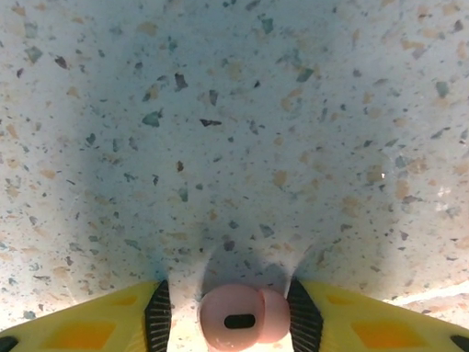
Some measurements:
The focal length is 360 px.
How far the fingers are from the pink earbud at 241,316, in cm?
around 1.5 cm
